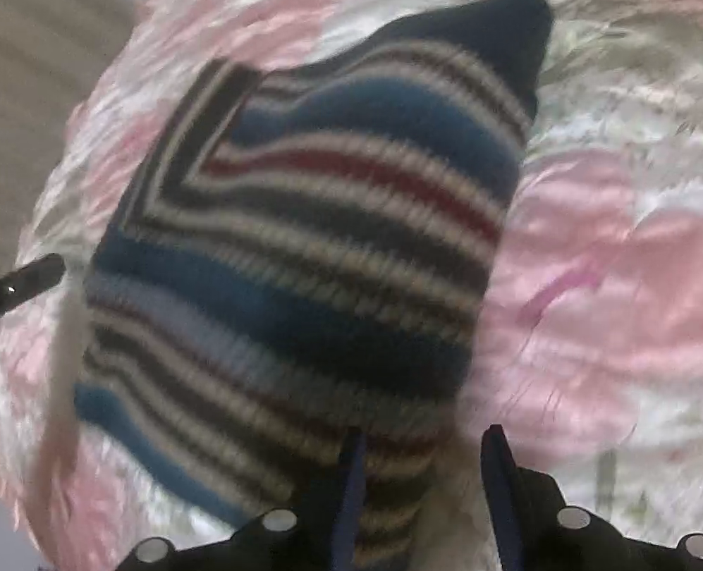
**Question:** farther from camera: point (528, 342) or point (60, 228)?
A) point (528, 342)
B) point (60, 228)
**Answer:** B) point (60, 228)

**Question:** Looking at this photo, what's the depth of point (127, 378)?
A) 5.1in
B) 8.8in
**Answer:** B) 8.8in

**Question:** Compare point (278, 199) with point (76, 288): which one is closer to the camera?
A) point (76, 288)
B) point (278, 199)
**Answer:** B) point (278, 199)

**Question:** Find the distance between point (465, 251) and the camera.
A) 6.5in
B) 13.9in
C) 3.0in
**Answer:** A) 6.5in

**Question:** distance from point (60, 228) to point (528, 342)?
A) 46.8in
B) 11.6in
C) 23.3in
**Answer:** C) 23.3in

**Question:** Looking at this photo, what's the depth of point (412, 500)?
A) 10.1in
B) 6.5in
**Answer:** B) 6.5in

